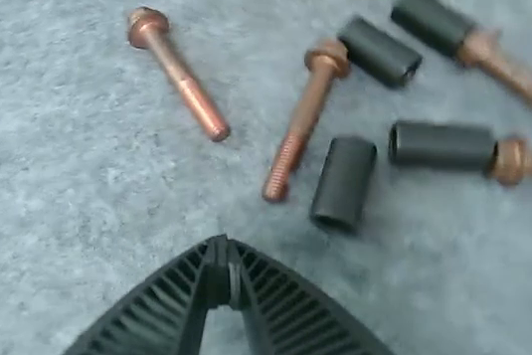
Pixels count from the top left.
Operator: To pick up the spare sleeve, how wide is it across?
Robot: 1.8 cm
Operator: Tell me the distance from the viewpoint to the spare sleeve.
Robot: 16.2 cm
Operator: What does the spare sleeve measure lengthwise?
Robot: 3.6 cm
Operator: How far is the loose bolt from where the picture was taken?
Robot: 18.1 cm
